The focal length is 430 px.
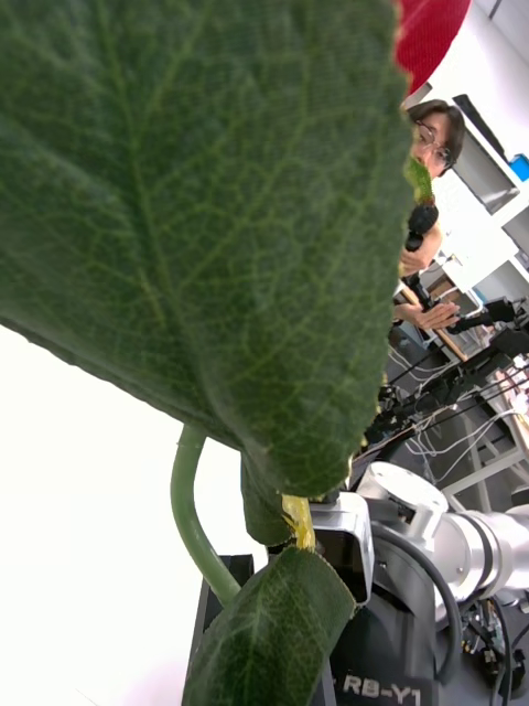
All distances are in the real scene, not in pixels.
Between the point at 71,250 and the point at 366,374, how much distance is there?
4.5cm

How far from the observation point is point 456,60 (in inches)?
140.75

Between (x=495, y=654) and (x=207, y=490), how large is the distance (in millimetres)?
2169

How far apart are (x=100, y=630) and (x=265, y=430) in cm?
41.5

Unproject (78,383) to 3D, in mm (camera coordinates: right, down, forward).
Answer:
(-223, 37, 523)

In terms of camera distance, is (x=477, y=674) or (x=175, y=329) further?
(x=477, y=674)

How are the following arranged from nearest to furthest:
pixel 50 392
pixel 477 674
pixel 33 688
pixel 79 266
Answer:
pixel 79 266 → pixel 33 688 → pixel 50 392 → pixel 477 674

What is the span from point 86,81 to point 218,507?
56.1cm

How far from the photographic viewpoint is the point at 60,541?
15.75 inches

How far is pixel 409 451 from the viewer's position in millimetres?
3048

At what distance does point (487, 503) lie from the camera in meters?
3.061

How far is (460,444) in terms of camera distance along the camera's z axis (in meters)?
3.662

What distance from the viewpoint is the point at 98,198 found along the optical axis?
0.052 m

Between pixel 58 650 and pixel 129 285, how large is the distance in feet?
1.351

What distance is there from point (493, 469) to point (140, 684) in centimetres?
263.3

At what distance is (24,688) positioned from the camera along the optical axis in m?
0.320

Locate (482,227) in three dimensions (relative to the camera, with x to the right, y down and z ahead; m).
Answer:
(1.610, -0.920, 3.142)

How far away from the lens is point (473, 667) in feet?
6.643

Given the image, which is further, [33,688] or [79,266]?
[33,688]

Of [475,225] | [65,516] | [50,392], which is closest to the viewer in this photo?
[65,516]

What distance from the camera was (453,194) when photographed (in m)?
3.139

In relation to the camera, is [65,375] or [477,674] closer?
[65,375]

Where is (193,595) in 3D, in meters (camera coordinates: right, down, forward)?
(-0.073, 0.259, 0.458)
